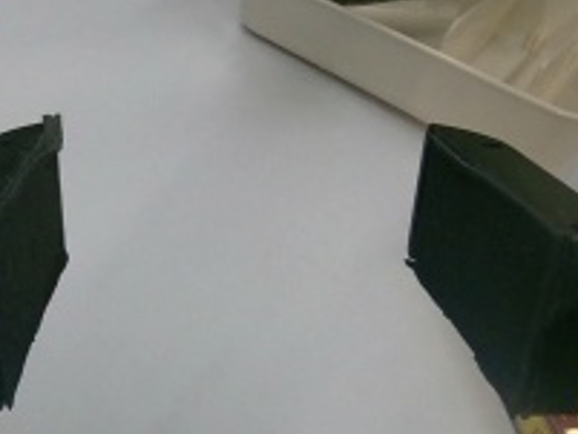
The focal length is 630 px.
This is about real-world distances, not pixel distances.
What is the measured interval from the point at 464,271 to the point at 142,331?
0.587 ft

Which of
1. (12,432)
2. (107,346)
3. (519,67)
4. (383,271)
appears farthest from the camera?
(519,67)

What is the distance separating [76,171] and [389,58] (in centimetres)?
17.7

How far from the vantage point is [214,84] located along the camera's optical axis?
1.195 ft

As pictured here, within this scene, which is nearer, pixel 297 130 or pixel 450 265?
pixel 450 265

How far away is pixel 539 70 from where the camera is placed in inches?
16.35

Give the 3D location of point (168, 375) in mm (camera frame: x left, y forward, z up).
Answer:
(48, 242, -62)

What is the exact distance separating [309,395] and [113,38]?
0.250m

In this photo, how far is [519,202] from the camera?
87 millimetres

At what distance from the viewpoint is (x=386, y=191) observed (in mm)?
332

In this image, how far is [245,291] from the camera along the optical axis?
27.5cm

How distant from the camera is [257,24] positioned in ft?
1.283

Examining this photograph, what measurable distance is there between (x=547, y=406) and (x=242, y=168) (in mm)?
248

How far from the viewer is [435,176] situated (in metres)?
0.106

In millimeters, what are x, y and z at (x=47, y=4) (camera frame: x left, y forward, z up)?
(158, 388, 140)

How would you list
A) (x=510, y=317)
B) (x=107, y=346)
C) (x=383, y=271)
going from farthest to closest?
(x=383, y=271), (x=107, y=346), (x=510, y=317)

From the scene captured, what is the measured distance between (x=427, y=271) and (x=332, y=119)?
0.260m

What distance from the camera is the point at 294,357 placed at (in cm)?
25.9

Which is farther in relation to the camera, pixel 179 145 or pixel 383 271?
pixel 179 145

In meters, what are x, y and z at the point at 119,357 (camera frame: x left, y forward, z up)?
(0.067, 0.242, -0.056)

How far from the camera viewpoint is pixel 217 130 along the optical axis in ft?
1.112

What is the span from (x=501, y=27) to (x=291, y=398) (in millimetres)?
287

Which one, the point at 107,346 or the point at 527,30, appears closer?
the point at 107,346
